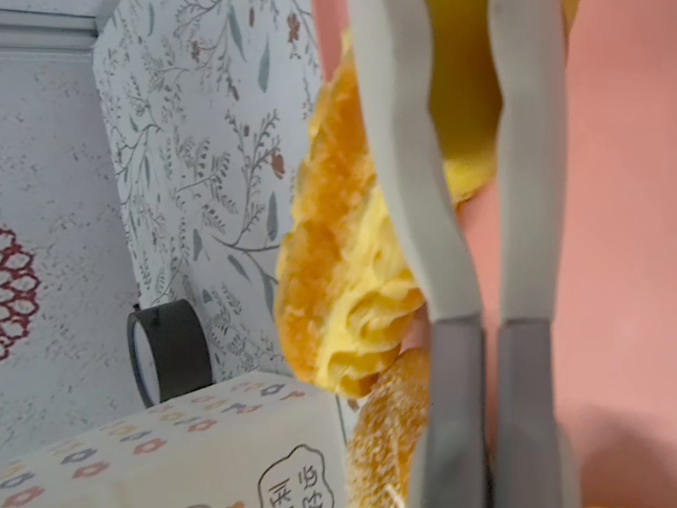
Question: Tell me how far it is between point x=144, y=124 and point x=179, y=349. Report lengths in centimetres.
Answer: They're about 18.9 centimetres apart.

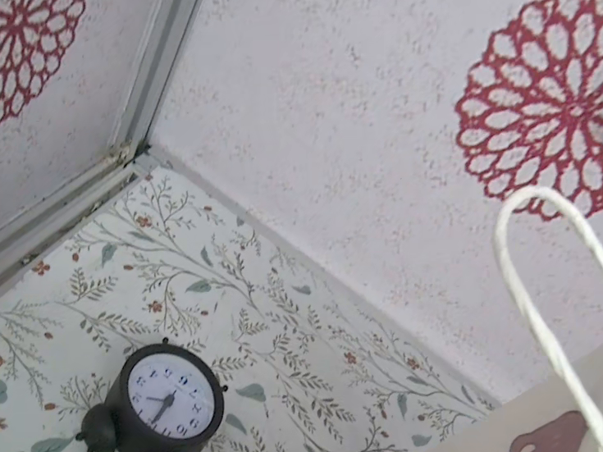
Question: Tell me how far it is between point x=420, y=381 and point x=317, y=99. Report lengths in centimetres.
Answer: They're about 31.6 centimetres apart.

